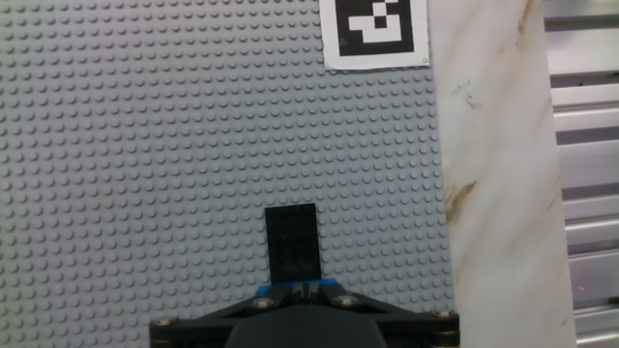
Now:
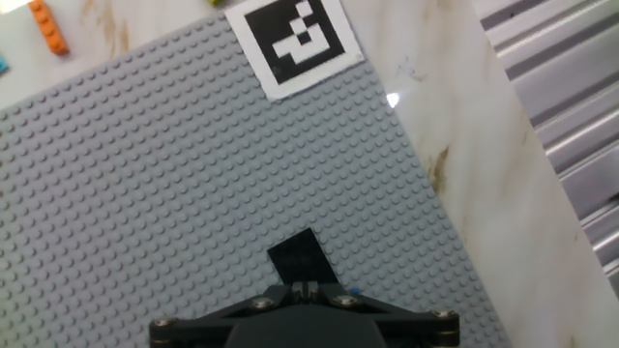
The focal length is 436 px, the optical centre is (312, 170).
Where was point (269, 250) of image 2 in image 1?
[266, 209]
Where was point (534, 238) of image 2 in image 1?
[524, 305]
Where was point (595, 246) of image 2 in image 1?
[579, 340]
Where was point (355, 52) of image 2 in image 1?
[423, 55]
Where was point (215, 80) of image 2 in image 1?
[281, 27]
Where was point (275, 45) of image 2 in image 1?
[350, 18]
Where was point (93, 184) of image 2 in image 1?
[126, 75]
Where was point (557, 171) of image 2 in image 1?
[569, 251]
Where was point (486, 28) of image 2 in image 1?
[552, 85]
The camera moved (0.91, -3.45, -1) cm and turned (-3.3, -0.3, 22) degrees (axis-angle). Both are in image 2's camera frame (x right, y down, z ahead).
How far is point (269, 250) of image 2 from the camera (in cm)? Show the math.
Same point in image 1: (266, 209)
Lens distortion: small
With the camera's turn undone = (266, 209) rotated by (3.3, 0.3, -22) degrees = (282, 198)
Disparity in y = 198 - 250 = -52 px
Pixels from centre = 198 - 170 = 28 px
Depth = (focal length * move down - pixels from centre * move ahead) / disparity = (436 * (-3.45) - 28 * (-1)) / (-52) = (-1504.2 - (-28)) / (-52) = -1476.2 / (-52) = 28.4 cm
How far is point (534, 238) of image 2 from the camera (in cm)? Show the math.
Same point in image 1: (524, 305)
Lens distortion: small
With the camera's turn undone = (524, 305) rotated by (3.3, 0.3, -22) degrees = (555, 191)
Disparity in y = 191 - 238 = -47 px
Pixels from centre = 191 - 170 = 21 px
Depth = (focal length * move down - pixels from centre * move ahead) / disparity = (436 * (-3.45) - 21 * (-1)) / (-47) = (-1504.2 - (-21)) / (-47) = -1483.2 / (-47) = 31.6 cm
